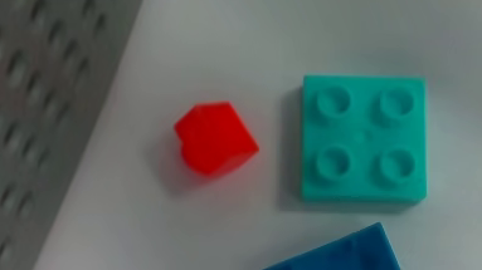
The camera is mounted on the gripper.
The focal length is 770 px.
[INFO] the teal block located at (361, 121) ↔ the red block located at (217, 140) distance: 0.037 metres
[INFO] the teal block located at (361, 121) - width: 0.031 metres
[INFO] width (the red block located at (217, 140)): 0.018 metres
